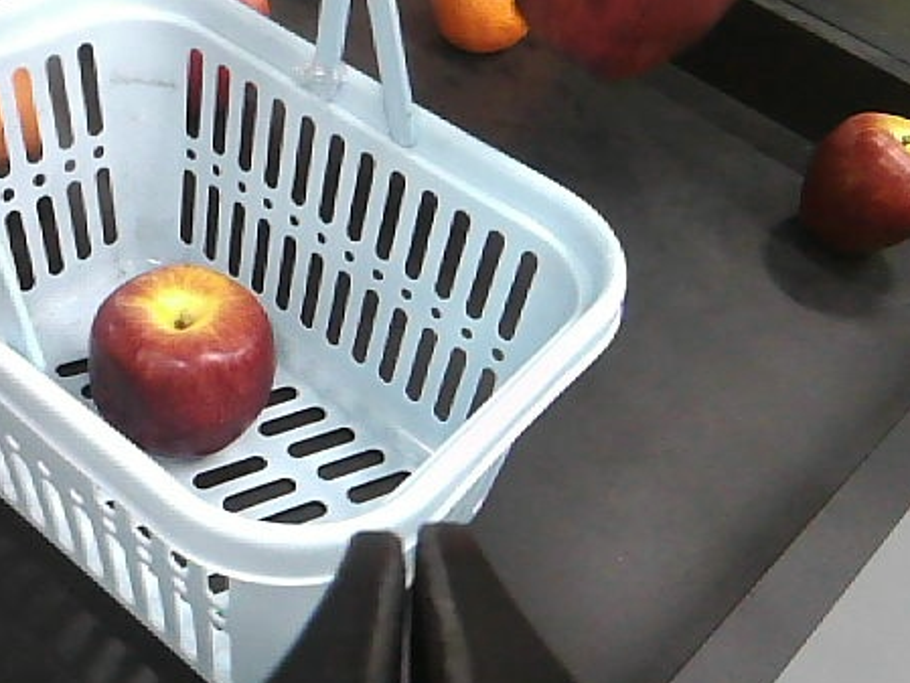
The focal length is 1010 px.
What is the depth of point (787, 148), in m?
0.710
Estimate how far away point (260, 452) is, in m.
0.454
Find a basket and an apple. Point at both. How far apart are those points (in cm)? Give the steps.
Basket: pixel (436, 284), depth ≈ 42.4 cm
Apple: pixel (179, 345), depth ≈ 40.0 cm
Offset in the image plane ≈ 10.6 cm
Depth offset = 42.4 - 40.0 = 2.4 cm
Straight-line distance = √(offset in the image plane² + depth offset²) = √(10.6² + 2.4²) = 10.9 cm
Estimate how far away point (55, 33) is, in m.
0.416
